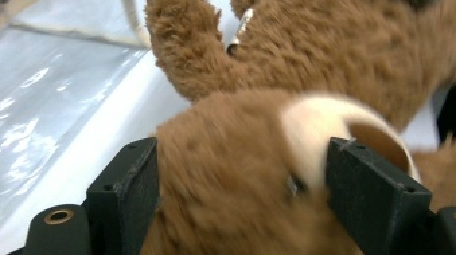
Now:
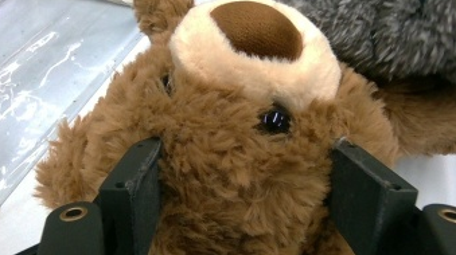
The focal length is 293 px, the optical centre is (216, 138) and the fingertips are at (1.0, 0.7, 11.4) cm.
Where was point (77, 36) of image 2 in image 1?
[68, 73]
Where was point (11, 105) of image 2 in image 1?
[4, 139]
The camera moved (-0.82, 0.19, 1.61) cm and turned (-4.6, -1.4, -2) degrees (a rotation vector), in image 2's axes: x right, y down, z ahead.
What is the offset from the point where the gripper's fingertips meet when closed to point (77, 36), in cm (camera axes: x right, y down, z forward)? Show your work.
Match in image 1: (68, 73)
Lens distortion: small
Corrected for the turn = (68, 73) rotated by (4.6, 1.4, 2) degrees = (77, 44)
Parallax in y = 44 - 36 = 8 px, too small to triangulate
Estimated depth ≈ 29.1 cm
Right of the camera ≈ -14.0 cm
Down from the camera ≈ -10.2 cm
Offset = (right, down, depth) - fingertips = (-14.0, -10.2, 29.1) - (1.0, 0.7, 11.4) = (-15.0, -10.9, 17.7) cm
Would the fingertips close on that exact spot? no
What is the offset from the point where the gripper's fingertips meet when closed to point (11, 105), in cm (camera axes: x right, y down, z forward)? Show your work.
Match in image 1: (4, 139)
Lens distortion: small
Corrected for the turn = (4, 139) rotated by (4.6, 1.4, 2) degrees = (14, 108)
Parallax in x = 14 - 11 = 3 px, too small to triangulate
Estimated depth ≈ 24.4 cm
Right of the camera ≈ -17.3 cm
Down from the camera ≈ -2.8 cm
Offset = (right, down, depth) - fingertips = (-17.3, -2.8, 24.4) - (1.0, 0.7, 11.4) = (-18.3, -3.5, 13.0) cm
Would the fingertips close on that exact spot? no
